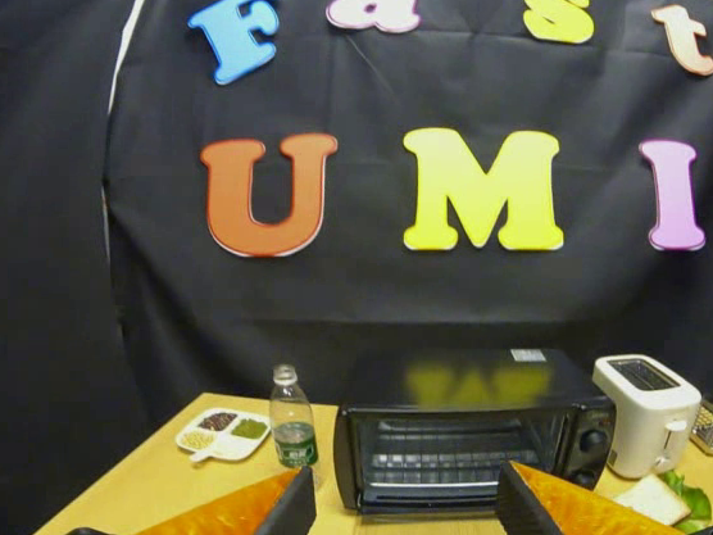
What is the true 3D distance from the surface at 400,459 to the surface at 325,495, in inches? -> 4.8 inches
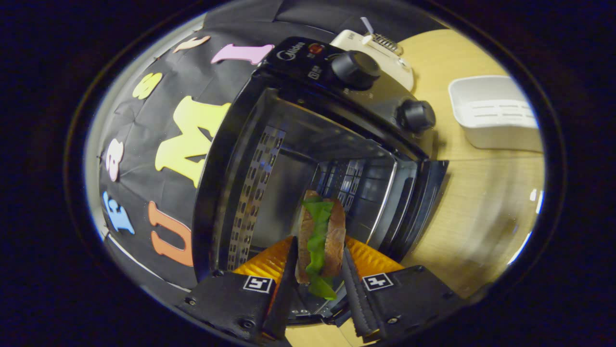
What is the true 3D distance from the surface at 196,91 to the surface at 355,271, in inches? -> 30.4 inches
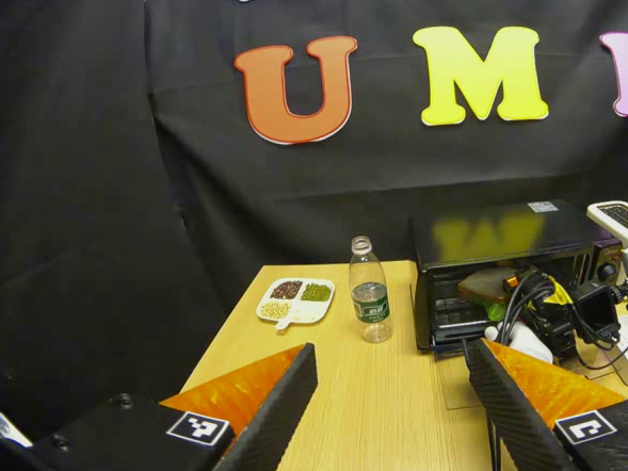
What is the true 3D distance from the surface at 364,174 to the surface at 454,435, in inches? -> 25.8 inches
